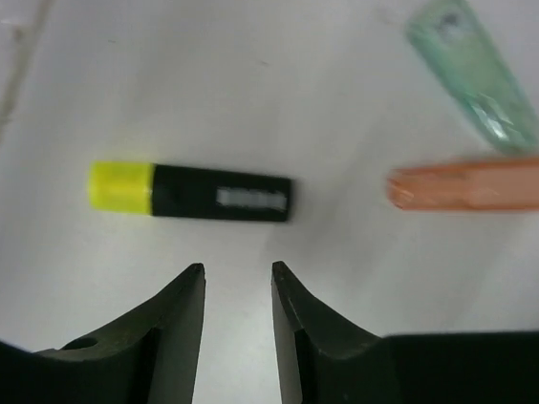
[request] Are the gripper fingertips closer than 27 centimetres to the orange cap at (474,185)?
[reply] yes
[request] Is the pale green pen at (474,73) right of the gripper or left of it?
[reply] right
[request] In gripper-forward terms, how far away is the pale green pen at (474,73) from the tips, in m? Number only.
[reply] 0.086
